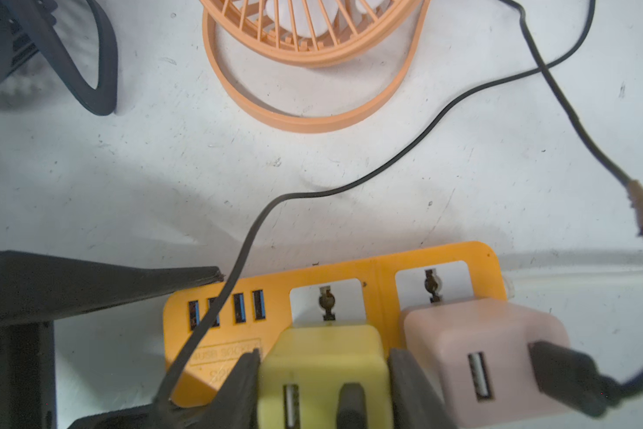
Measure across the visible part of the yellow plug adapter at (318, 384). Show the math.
Physical size ≈ 3.5 cm
Edges: (258, 384), (389, 384)
Size in pixels = 389 − 258 = 131 px
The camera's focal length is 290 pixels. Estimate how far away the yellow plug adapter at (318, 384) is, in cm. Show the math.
Depth = focal length × physical size / size in pixels = 290 × 3.5 / 131 = 7.7 cm
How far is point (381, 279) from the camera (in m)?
0.136
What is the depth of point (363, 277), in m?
0.137
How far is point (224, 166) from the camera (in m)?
0.180
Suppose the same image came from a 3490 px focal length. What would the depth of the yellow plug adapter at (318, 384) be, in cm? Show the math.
Depth = focal length × physical size / size in pixels = 3490 × 3.5 / 131 = 93.2 cm
